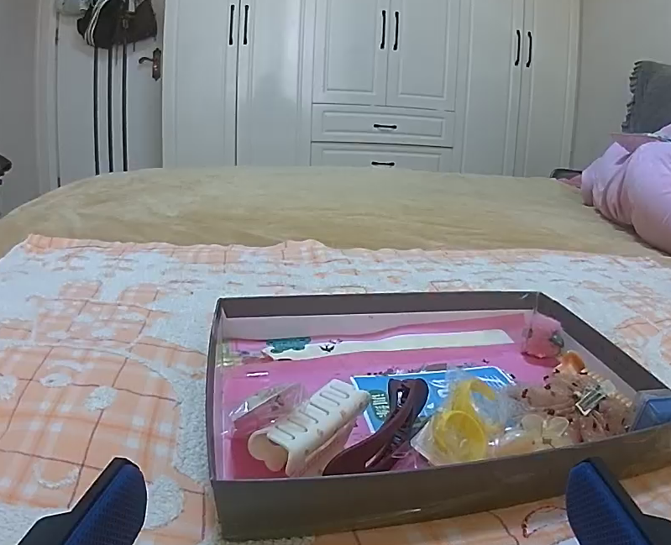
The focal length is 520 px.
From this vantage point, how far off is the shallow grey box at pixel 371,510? 23.0 cm
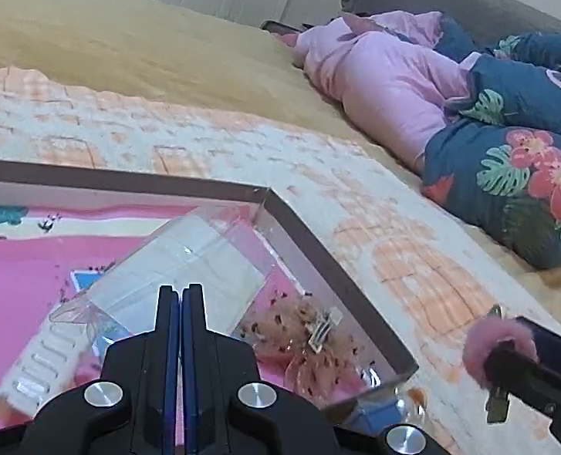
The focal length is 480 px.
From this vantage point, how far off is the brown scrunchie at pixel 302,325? 31.9 cm
